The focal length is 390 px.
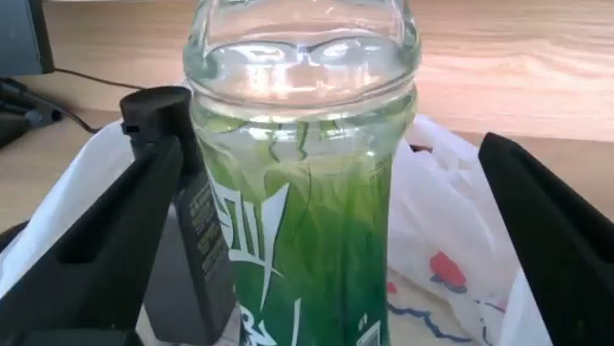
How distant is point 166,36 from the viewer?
1.430 ft

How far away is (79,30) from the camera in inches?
17.94

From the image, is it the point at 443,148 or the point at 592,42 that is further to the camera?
the point at 592,42

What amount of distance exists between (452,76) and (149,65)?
345 mm

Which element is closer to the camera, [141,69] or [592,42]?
[592,42]

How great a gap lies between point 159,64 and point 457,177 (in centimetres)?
37.2

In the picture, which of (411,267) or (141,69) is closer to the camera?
(411,267)

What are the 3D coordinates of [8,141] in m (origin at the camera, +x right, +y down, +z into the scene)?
(-0.340, -0.036, 0.435)

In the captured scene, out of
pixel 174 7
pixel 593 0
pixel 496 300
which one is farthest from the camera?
pixel 174 7

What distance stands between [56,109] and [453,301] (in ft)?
1.635

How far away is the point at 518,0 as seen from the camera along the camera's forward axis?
1.119ft

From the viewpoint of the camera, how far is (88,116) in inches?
18.99

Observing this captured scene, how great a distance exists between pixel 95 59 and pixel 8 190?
19.8 centimetres

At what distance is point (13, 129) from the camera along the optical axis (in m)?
0.445

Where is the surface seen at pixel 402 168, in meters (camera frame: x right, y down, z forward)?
(0.062, -0.003, 0.254)

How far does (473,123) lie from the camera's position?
1.318ft

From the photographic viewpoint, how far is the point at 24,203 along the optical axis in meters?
0.334

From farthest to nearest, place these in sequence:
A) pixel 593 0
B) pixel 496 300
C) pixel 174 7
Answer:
pixel 174 7 → pixel 593 0 → pixel 496 300

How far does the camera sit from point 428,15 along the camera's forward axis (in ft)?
1.192

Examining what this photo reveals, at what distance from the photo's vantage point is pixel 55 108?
0.475 meters

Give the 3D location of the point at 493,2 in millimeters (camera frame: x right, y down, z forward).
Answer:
(169, -154, 346)

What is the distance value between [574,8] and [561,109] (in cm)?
9.2

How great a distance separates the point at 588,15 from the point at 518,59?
6.2cm
